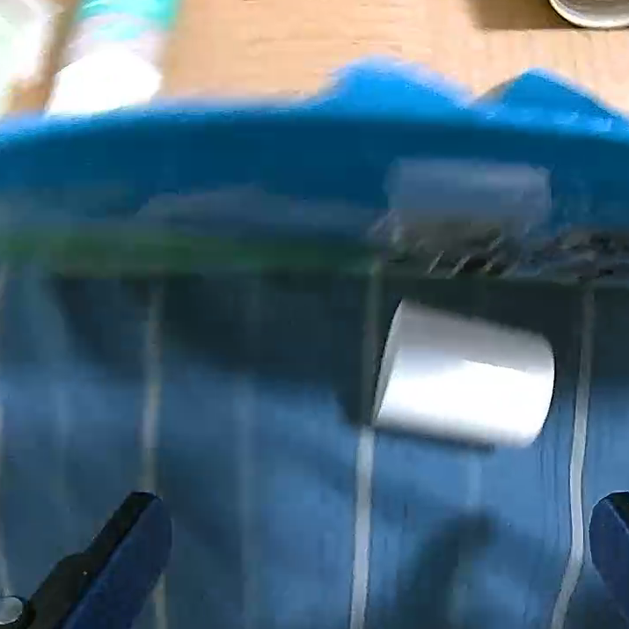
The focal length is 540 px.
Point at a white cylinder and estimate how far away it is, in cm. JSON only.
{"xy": [463, 387], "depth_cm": 13.3}
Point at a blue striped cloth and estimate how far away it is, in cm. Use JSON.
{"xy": [243, 537], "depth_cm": 15.0}
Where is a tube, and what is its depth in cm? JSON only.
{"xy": [124, 0], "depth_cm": 13.0}
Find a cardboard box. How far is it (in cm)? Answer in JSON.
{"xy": [375, 0], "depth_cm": 16.0}
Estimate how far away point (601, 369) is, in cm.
15.6
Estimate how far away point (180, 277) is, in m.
0.153
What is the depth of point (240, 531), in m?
0.150
